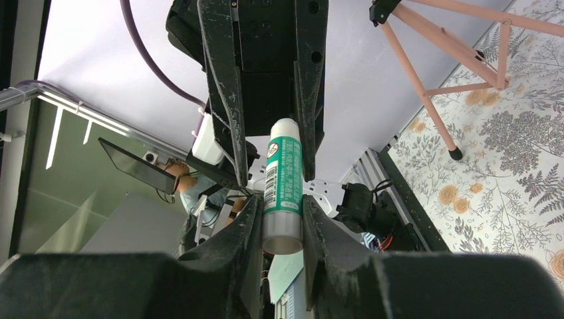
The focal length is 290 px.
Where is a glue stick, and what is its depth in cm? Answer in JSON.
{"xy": [286, 205], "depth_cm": 12.0}
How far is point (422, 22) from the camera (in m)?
0.459
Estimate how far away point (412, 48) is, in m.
0.739
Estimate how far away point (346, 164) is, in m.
0.929
